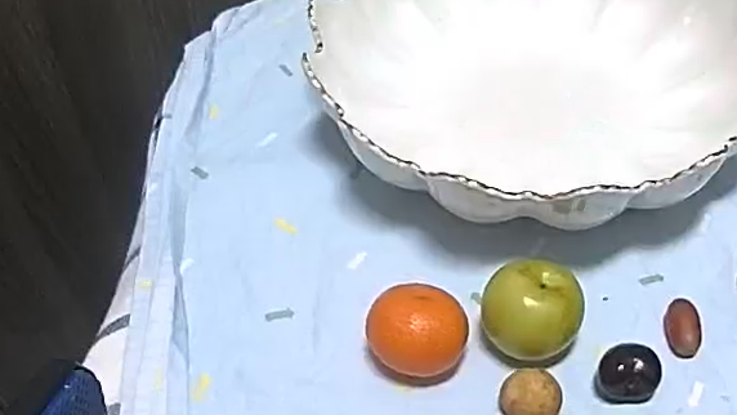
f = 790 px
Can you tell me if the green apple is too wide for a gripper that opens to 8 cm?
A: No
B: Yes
A

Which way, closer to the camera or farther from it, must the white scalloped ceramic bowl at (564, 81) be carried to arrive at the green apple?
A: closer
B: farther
A

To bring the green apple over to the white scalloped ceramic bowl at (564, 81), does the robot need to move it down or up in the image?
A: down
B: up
B

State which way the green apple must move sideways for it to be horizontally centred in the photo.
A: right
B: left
B

